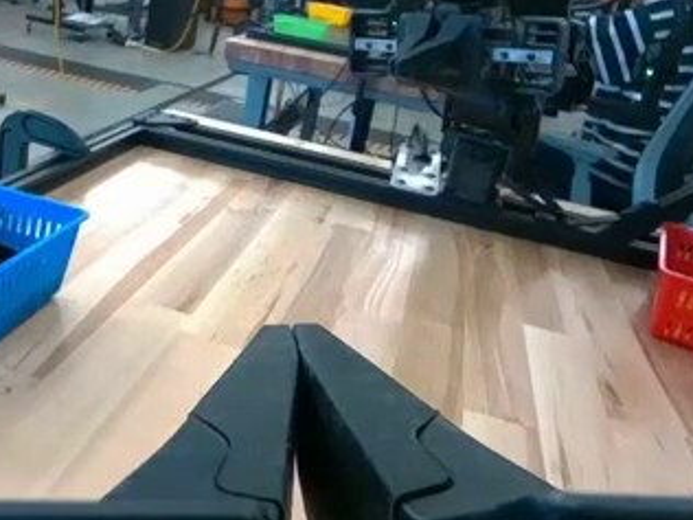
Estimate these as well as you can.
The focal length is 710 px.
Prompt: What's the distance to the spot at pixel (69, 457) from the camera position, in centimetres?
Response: 31.7 cm

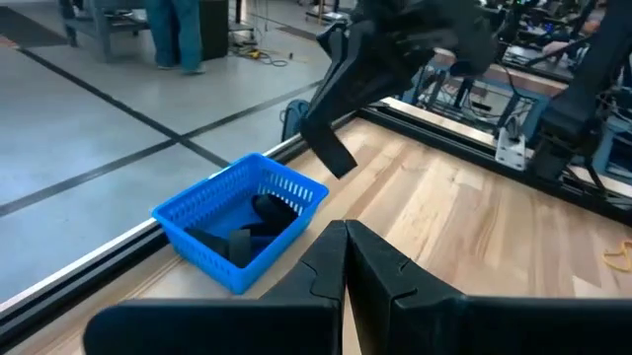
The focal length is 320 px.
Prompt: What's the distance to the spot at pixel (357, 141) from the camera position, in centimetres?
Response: 59.8 cm

